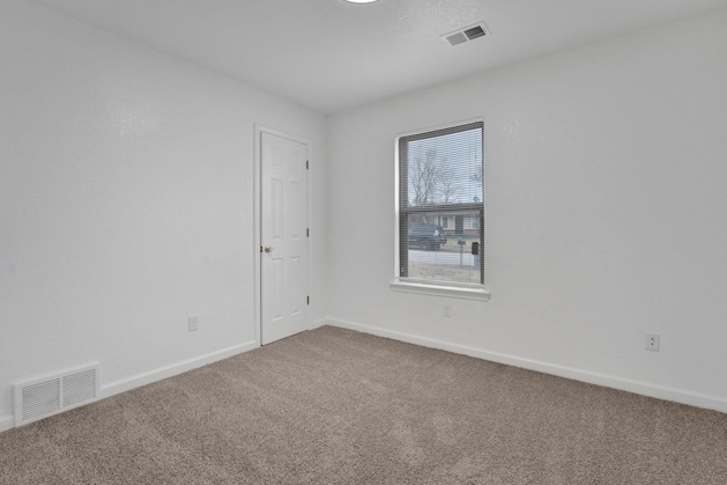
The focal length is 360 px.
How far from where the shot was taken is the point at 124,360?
267cm

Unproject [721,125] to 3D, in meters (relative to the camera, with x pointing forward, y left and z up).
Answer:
(2.31, -2.30, 0.75)

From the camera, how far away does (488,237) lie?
3260 millimetres

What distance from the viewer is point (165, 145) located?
289cm

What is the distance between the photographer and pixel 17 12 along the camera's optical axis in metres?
2.19

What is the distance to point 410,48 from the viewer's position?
9.11 ft

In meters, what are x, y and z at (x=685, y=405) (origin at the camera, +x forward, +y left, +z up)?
(2.41, -2.16, -1.09)

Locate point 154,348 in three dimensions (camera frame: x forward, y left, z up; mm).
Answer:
(2840, 1644, -836)

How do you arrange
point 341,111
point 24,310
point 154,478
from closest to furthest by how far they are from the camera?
point 154,478 → point 24,310 → point 341,111

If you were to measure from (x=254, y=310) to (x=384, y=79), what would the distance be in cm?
255

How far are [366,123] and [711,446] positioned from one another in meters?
3.71

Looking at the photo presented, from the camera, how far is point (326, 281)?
4.45m

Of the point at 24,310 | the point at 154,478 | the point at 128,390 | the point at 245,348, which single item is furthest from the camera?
the point at 245,348

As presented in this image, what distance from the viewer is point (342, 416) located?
2.31 meters

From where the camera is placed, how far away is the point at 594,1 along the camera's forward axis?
7.29ft

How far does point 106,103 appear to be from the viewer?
101 inches

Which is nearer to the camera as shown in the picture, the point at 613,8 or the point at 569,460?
the point at 569,460

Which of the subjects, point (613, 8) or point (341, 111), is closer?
point (613, 8)

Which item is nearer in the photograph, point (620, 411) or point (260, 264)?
point (620, 411)

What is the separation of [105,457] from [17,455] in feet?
1.56

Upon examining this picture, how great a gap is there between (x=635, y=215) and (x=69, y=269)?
12.9 feet

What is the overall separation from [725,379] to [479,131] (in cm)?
251

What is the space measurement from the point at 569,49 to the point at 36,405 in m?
4.46
